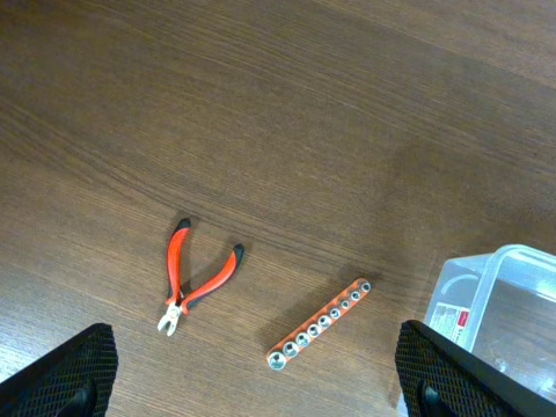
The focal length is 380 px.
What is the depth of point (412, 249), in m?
0.377
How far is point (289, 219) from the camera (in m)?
0.379
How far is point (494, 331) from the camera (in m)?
0.367
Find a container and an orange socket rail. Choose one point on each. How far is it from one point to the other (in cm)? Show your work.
Container: at (532, 311), depth ≈ 37.0 cm
Orange socket rail: at (319, 323), depth ≈ 36.1 cm
Offset in the image plane ≈ 21.4 cm
Depth offset = 37.0 - 36.1 = 0.9 cm
Straight-line distance = √(offset in the image plane² + depth offset²) = √(21.4² + 0.9²) = 21.4 cm
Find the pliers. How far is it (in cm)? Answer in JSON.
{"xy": [180, 305], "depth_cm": 35.9}
